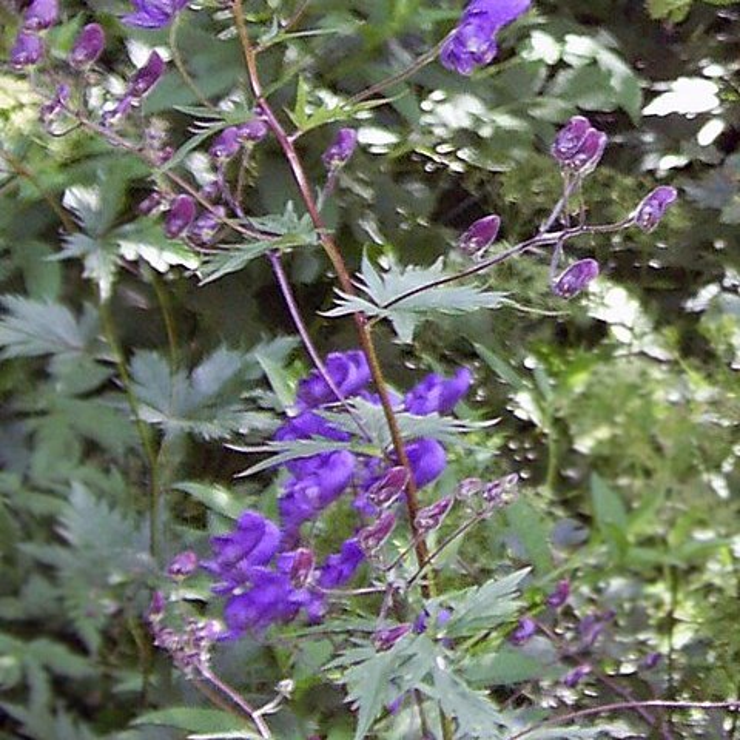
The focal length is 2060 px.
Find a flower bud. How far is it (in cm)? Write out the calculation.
Pixel: (578, 145)
Endpoints: (572, 171), (588, 119)
Size in pixels = sqrt((588 - 572)^2 + (171 - 119)^2) = 54 px
True size: about 1.8 cm
Depth = focal length * true size / size in pixels = 2060 * 1.8 / 54 = 68.7 cm
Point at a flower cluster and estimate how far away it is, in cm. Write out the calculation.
Pixel: (312, 487)
Endpoints: (225, 635), (435, 373)
Size in pixels = sqrt((435 - 225)^2 + (635 - 373)^2) = 336 px
True size: about 12.4 cm
Depth = focal length * true size / size in pixels = 2060 * 12.4 / 336 = 76.0 cm
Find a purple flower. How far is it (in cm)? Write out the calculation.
Pixel: (315, 489)
Endpoints: (282, 523), (350, 452)
Size in pixels = sqrt((350 - 282)^2 + (523 - 452)^2) = 98 px
True size: about 3.6 cm
Depth = focal length * true size / size in pixels = 2060 * 3.6 / 98 = 75.7 cm
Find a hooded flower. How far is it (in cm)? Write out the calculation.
Pixel: (339, 375)
Endpoints: (298, 401), (366, 359)
Size in pixels = sqrt((366 - 298)^2 + (401 - 359)^2) = 80 px
True size: about 3.0 cm
Depth = focal length * true size / size in pixels = 2060 * 3.0 / 80 = 77.2 cm
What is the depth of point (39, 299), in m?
0.98
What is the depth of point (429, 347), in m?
0.92
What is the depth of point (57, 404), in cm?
106.4
